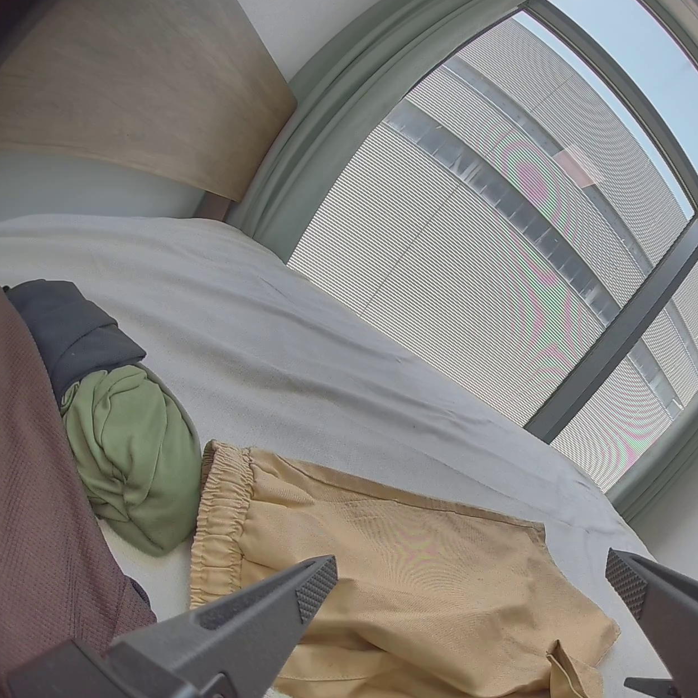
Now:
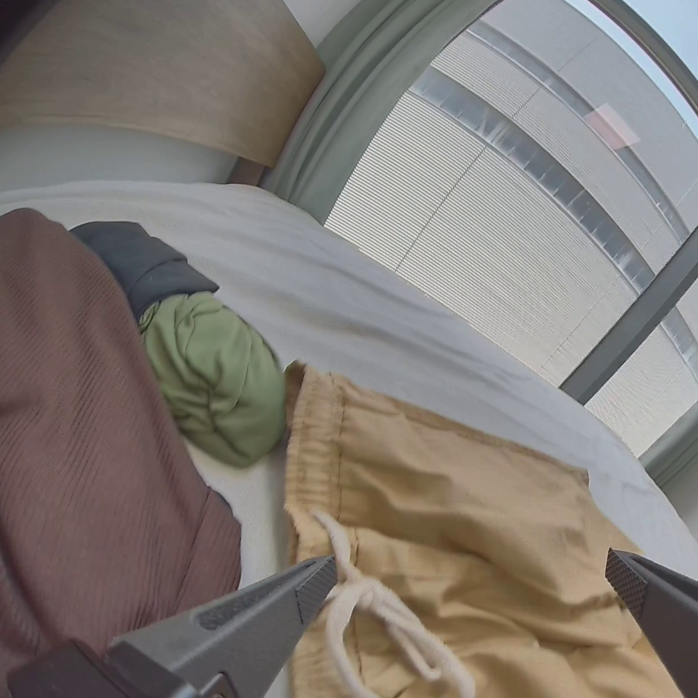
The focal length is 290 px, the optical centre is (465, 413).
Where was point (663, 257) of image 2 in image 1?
[628, 291]
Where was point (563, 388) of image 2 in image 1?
[529, 426]
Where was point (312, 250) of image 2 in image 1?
[266, 294]
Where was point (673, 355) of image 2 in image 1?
[640, 385]
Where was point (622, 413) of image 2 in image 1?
[591, 445]
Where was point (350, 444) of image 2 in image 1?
[249, 546]
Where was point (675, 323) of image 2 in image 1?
[641, 355]
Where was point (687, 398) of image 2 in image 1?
[656, 428]
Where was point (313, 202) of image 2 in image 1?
[278, 238]
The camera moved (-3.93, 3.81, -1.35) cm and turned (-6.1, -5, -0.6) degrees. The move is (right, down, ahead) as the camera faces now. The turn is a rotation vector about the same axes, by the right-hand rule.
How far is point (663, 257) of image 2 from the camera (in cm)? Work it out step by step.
Match in image 1: (628, 291)
Lens distortion: too large to triangulate
Depth by eye ~ 117.5 cm
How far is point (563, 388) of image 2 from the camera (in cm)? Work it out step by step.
Match in image 1: (529, 426)
Lens distortion: small
With the camera's turn undone = (529, 426) rotated by (6.1, 5, 0.6) degrees = (556, 396)
Parallax in y = 396 - 388 = 8 px, too small to triangulate
Depth by eye ~ 148.5 cm
